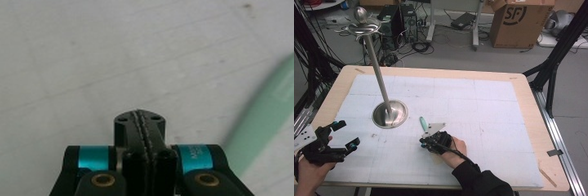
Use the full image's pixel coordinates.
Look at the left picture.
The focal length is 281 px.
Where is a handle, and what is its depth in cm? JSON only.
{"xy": [272, 106], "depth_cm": 14.2}
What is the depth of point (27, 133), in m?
0.126
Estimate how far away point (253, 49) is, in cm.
16.0
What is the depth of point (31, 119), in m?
0.130
